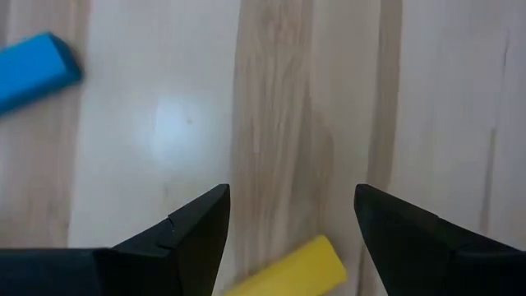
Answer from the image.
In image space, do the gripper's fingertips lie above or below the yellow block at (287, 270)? above
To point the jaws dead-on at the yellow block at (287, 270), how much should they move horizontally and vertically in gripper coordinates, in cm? right 0.2 centimeters; down 6.2 centimeters
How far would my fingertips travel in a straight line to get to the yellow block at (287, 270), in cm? roughly 6.7 centimeters
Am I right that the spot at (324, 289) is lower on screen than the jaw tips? yes
